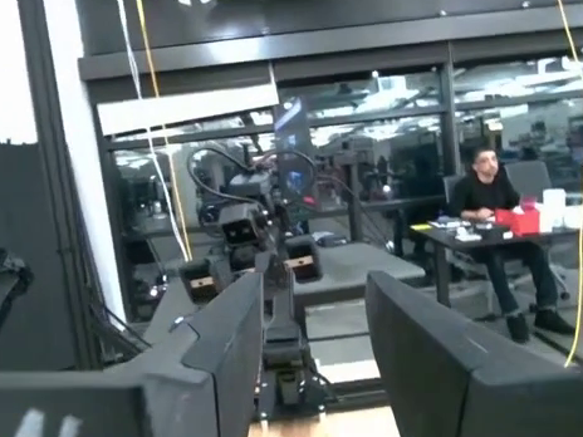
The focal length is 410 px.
[INFO] depth of pixel x=189, y=97: 3.5m
[INFO] depth of pixel x=539, y=103: 3.8m
[INFO] depth of pixel x=468, y=264: 3.4m
